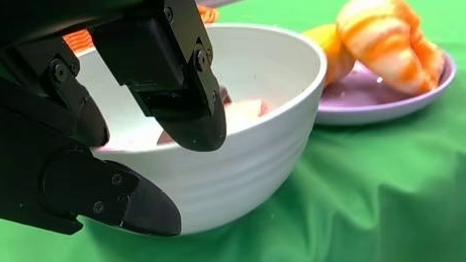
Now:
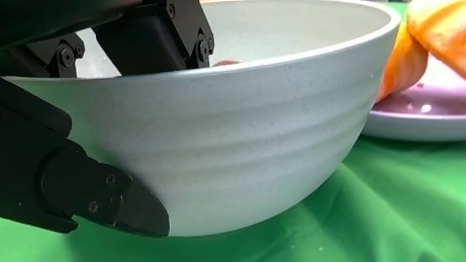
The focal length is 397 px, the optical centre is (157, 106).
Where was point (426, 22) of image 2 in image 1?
[348, 32]
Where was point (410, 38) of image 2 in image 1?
[340, 42]
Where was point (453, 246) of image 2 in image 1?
[357, 204]
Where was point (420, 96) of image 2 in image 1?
[351, 82]
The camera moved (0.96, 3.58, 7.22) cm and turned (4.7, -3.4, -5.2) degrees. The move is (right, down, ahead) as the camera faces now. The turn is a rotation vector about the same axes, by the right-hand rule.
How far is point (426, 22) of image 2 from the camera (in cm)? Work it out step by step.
In image 1: (348, 32)
Lens distortion: small
Corrected for the turn = (348, 32) rotated by (-4.7, 3.4, 5.2) degrees = (380, 82)
Shift in y = 82 - 22 = 60 px
Pixels from centre = 82 - 106 = -24 px
Depth = (focal length * move down - pixels from centre * move ahead) / shift = (397 * 3.58 - (-24) * 7.22) / 60 = (1421.26 - (-173.28)) / 60 = 1594.54 / 60 = 26.6 cm
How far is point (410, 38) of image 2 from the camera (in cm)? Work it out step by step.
In image 1: (340, 42)
Lens distortion: small
Corrected for the turn = (340, 42) rotated by (-4.7, 3.4, 5.2) degrees = (371, 92)
Shift in y = 92 - 38 = 54 px
Pixels from centre = 92 - 106 = -14 px
Depth = (focal length * move down - pixels from centre * move ahead) / shift = (397 * 3.58 - (-14) * 7.22) / 54 = (1421.26 - (-101.08)) / 54 = 1522.34 / 54 = 28.2 cm
